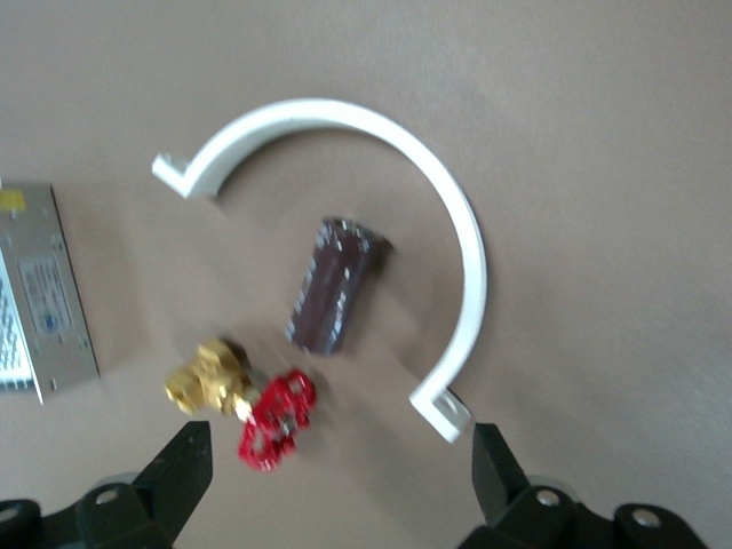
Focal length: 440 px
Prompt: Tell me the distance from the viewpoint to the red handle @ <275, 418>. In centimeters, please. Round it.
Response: ~21 cm

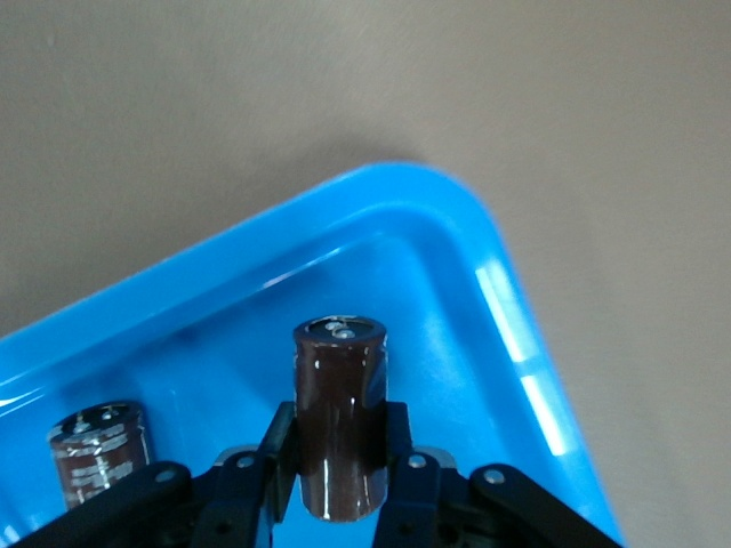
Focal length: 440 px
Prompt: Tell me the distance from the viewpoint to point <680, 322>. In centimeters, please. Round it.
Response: ~18 cm

